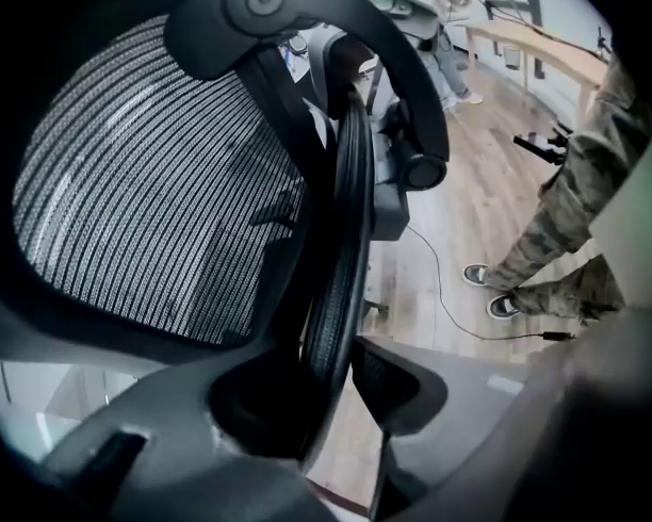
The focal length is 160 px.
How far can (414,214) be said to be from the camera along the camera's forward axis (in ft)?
3.01

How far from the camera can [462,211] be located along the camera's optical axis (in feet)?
2.47

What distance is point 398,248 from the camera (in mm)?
919

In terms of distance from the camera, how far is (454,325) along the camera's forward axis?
63.5 cm

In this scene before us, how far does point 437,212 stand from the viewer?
2.757 ft

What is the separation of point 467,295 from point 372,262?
563 mm

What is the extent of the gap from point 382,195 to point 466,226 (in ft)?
3.13

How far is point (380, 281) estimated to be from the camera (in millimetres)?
924

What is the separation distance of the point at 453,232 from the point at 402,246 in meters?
0.31

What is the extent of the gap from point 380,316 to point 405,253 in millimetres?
399

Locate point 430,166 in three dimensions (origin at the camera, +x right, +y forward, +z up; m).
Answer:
(0.080, 0.100, 0.072)

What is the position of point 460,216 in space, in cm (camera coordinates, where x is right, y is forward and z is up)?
(77.7, 75.3, 25.7)

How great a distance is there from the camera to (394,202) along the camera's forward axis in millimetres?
130

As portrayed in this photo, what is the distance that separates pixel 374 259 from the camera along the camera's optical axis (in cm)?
99.0

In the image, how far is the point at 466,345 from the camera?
1.870 ft

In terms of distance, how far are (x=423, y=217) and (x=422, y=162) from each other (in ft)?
3.16

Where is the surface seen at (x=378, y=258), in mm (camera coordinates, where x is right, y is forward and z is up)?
(329, 974, 17)

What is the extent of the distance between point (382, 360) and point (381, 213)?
0.11 meters
